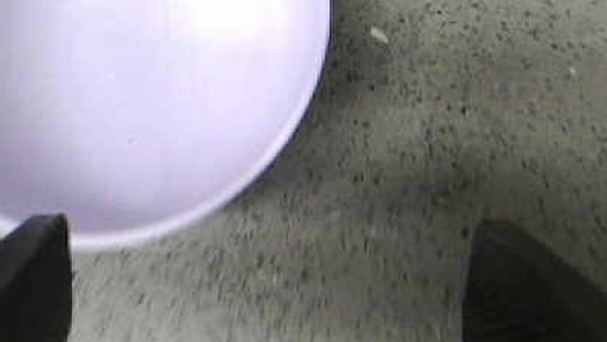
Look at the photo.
**Align with the bowl at (103,29): left or right?**
That's left.

**how far forward must the claw go to be level with the bowl at (103,29)**
About 7 inches along the axis.

